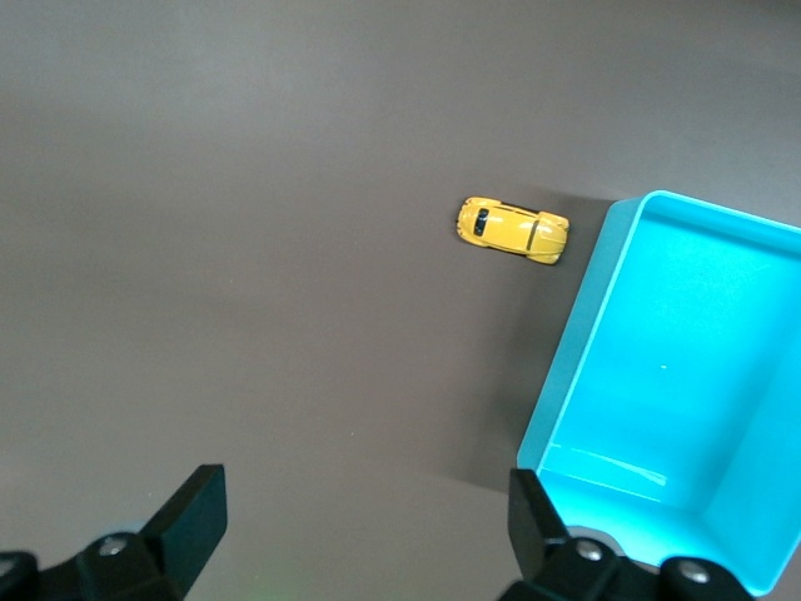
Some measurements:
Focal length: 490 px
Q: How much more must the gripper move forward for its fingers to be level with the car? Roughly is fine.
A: 30 centimeters
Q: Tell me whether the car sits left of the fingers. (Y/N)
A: N
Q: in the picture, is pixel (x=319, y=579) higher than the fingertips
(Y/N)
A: N
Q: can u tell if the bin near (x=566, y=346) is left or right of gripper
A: right
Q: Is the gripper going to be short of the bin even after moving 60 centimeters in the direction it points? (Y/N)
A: N
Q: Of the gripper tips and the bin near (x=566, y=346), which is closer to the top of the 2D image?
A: the bin near (x=566, y=346)
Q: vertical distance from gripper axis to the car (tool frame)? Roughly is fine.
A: up by 9 centimeters
